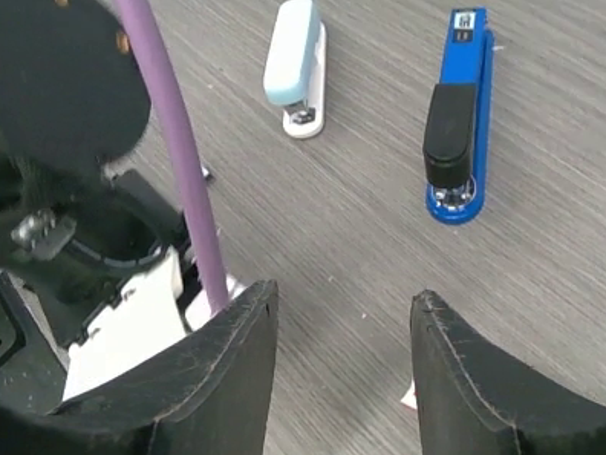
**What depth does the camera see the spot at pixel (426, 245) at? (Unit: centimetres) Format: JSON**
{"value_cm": 37.7}

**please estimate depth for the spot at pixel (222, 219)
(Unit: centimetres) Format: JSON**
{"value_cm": 43.7}

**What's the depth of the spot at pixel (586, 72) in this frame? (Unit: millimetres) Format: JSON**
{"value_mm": 391}

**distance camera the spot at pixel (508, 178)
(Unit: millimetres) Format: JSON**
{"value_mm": 378}

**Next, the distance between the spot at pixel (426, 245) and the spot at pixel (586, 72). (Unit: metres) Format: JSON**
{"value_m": 0.164}

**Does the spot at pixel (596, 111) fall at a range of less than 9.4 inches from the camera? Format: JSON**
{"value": false}

